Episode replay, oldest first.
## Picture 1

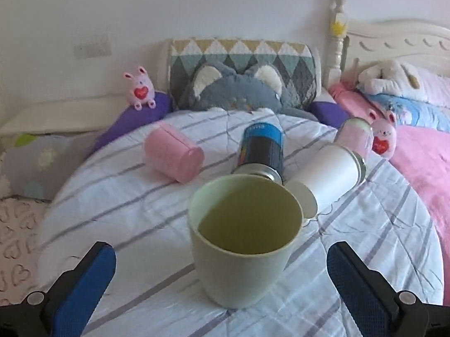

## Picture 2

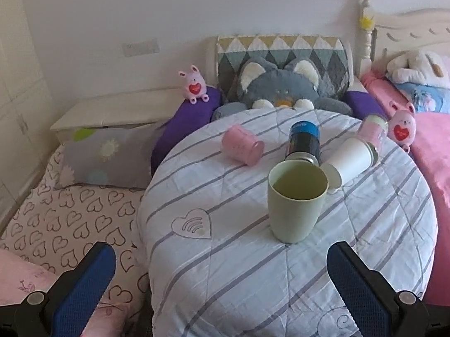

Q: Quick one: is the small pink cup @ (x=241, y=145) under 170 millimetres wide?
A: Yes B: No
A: A: Yes
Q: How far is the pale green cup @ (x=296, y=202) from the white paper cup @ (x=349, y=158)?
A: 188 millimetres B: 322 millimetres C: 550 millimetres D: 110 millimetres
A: A: 188 millimetres
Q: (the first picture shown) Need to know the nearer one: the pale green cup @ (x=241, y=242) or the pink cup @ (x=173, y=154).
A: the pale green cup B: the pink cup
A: A: the pale green cup
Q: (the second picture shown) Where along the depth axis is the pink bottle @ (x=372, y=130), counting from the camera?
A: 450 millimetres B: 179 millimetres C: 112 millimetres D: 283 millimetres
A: A: 450 millimetres
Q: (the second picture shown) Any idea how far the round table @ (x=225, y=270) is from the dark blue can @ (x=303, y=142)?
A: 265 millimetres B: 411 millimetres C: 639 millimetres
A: A: 265 millimetres
